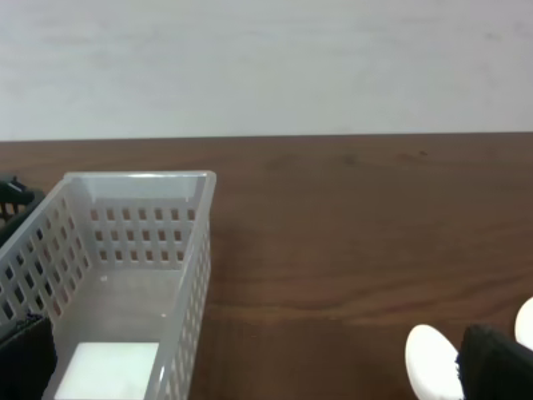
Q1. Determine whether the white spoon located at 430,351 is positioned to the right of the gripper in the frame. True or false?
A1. true

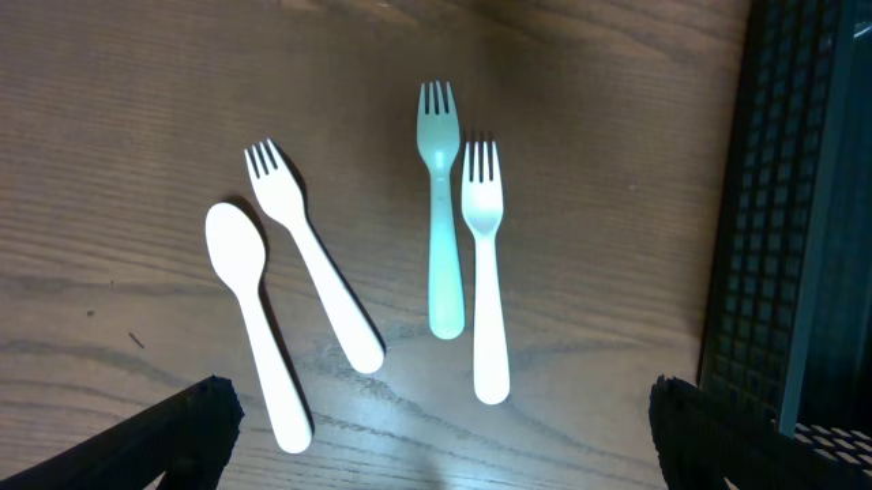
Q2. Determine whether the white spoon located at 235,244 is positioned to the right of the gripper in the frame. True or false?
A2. false

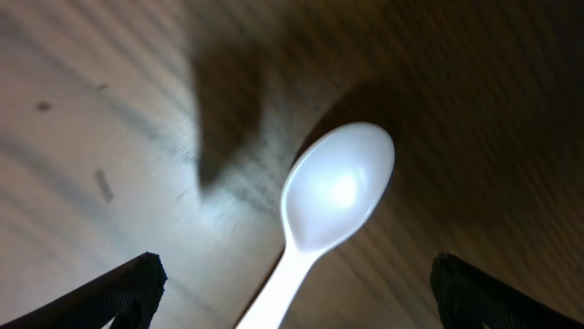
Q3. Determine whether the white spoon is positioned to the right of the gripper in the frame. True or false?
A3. true

